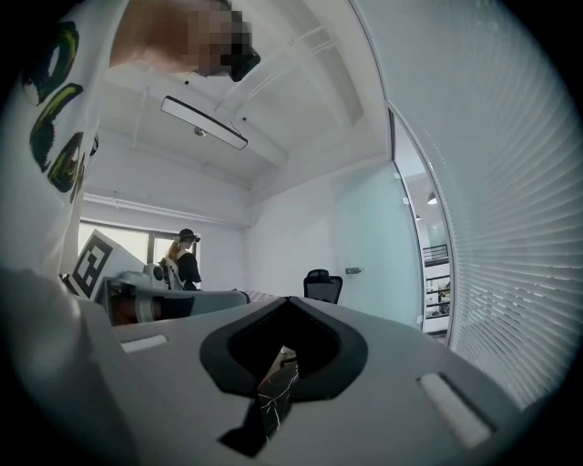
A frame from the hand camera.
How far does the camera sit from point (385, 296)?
Looks like 1.38 m.
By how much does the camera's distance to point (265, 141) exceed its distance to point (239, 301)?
Roughly 2.31 m.
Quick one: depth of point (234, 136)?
Looks like 1.61 m.
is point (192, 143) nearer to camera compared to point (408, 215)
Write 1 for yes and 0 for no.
0
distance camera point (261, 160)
I'd estimate 2.87 m.
